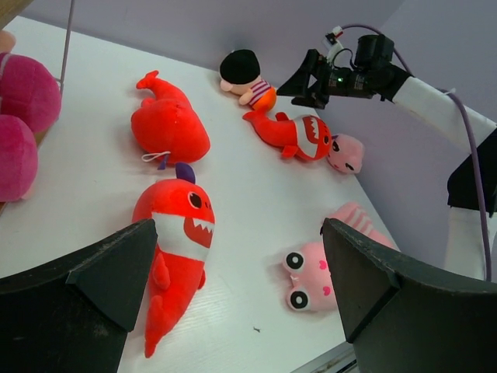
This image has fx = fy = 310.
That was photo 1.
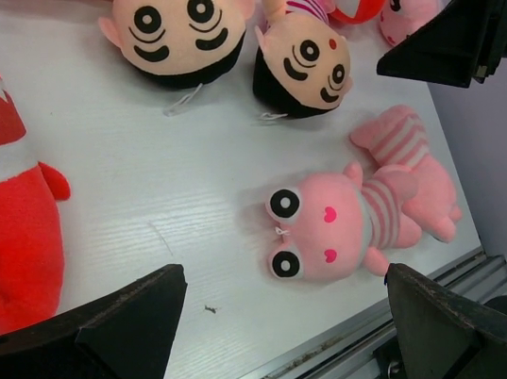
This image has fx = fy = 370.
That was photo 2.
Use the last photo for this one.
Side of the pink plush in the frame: right.
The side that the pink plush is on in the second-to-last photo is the left.
